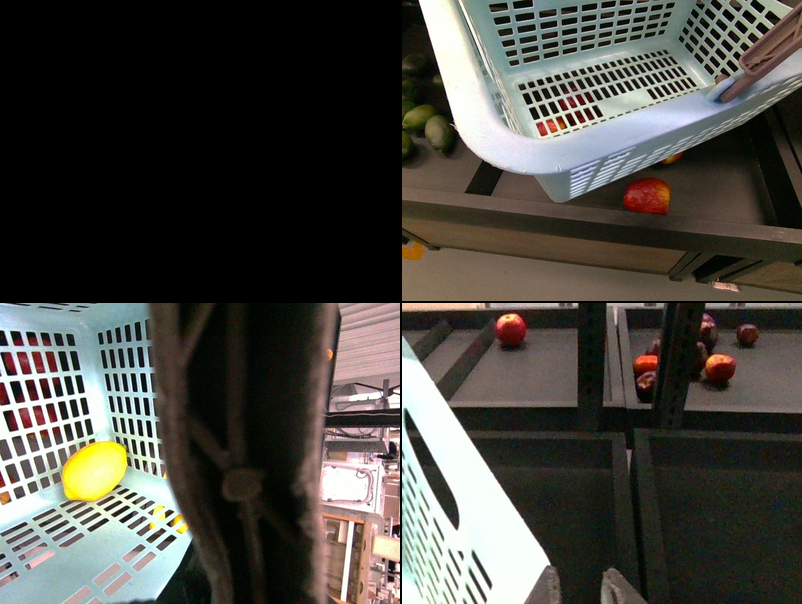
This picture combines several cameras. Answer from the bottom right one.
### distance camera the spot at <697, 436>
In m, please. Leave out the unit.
0.836

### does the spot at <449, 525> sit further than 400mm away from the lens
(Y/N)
N

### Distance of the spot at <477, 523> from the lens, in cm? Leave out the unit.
20.1

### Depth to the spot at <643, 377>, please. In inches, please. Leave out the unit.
41.1

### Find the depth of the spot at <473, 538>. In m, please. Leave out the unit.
0.208

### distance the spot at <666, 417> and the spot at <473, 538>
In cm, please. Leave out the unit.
68.7

